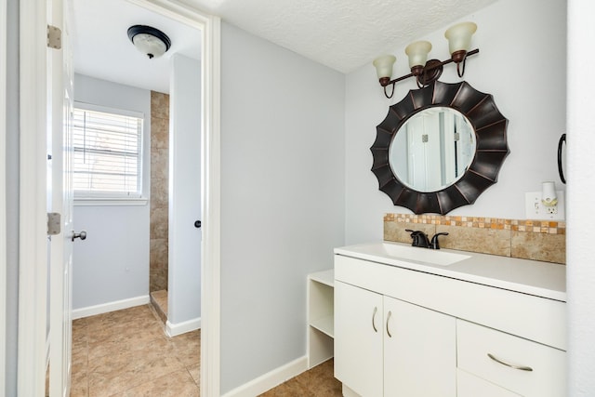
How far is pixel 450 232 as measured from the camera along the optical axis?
1635 mm

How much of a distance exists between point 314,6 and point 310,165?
3.14 feet

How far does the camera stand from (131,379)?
179 centimetres

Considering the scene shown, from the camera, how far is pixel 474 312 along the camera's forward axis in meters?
1.06

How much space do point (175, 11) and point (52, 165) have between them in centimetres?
97

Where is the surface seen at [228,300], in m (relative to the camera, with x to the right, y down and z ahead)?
(-0.40, 0.60, 1.63)

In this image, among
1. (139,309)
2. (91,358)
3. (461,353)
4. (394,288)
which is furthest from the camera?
(139,309)

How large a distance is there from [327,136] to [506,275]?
1.43 metres

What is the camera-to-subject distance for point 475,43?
1529mm

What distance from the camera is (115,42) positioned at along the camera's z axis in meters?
2.11

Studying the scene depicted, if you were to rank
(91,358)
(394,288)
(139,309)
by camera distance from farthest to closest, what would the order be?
(139,309), (91,358), (394,288)

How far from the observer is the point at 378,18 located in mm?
1574

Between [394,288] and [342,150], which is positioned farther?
[342,150]

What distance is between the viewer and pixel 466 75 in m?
1.57

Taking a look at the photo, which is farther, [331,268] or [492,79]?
[331,268]

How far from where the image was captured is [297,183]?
1.95 meters

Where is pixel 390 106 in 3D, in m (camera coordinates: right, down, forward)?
(0.64, -0.64, 1.94)

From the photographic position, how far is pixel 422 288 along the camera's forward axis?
1.22m

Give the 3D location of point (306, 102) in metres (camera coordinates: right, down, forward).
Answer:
(0.06, -0.69, 2.00)

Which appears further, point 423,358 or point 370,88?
point 370,88

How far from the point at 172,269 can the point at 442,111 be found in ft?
7.72

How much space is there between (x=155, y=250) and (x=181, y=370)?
1.58 metres

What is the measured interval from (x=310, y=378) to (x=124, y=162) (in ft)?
8.93
